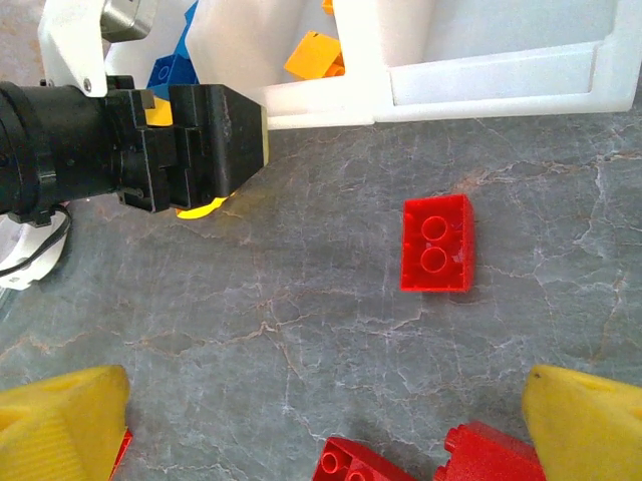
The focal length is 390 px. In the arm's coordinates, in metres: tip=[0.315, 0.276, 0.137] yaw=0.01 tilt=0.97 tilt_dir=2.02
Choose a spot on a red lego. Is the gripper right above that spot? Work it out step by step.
Red lego: pixel (487, 455)
Going straight down, the gripper lands at: (457, 389)
Offset right in the picture ~ 0.016 m
Offset up in the picture ~ -0.024 m
Picture right, in the arm's axes = (cos(yaw), sin(yaw)) = (cos(0.01), sin(0.01)) = (1.000, 0.010)
Picture up, in the arm's axes = (-sin(yaw), cos(yaw)) = (-0.010, 1.000)
Move = offset right * picture right + offset up * picture up = 0.016 * (1.000, 0.010) + (-0.024) * (-0.010, 1.000) = (0.016, -0.024) m
Goal = tip + move = (0.315, 0.276) + (0.016, -0.024) = (0.331, 0.252) m
Length of the move = sqrt(0.016**2 + (-0.024)**2) = 0.029 m
Lined up (within 0.02 m)? 0.029 >= 0.02, so no
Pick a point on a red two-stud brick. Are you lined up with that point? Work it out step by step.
Red two-stud brick: pixel (437, 256)
Going straight down, the gripper lands at: (457, 389)
Offset right in the picture ~ 0.004 m
Offset up in the picture ~ 0.061 m
Picture right, in the arm's axes = (cos(yaw), sin(yaw)) = (cos(0.01), sin(0.01)) = (1.000, 0.010)
Picture up, in the arm's axes = (-sin(yaw), cos(yaw)) = (-0.010, 1.000)
Move = offset right * picture right + offset up * picture up = 0.004 * (1.000, 0.010) + 0.061 * (-0.010, 1.000) = (0.003, 0.061) m
Goal = tip + move = (0.315, 0.276) + (0.003, 0.061) = (0.318, 0.337) m
Length of the move = sqrt(0.003**2 + 0.061**2) = 0.061 m
Lined up (within 0.02 m)? 0.061 >= 0.02, so no
